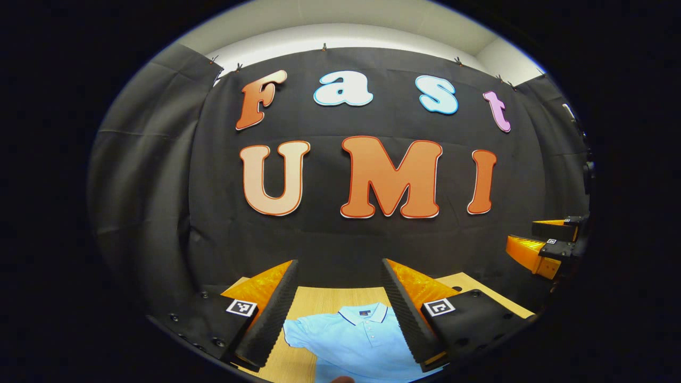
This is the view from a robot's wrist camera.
At which pixel can you see a black cloth wall, and how far away, in cm?
Answer:
(x=340, y=239), 60.5 centimeters
What distance is the spot at (x=308, y=297) from the camera at? Give it in cm.
Answer:
56.0 centimeters
What's the camera depth reading for the wooden table seen at (x=330, y=298)? Give it in cm.
Answer:
56.0 centimeters
Compute the depth of the spot at (x=425, y=78) in camera coordinates. Give it in cm.
Answer:
54.6 centimeters
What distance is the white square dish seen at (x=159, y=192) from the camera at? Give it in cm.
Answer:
I can't answer that: there isn't a white square dish in the photo.
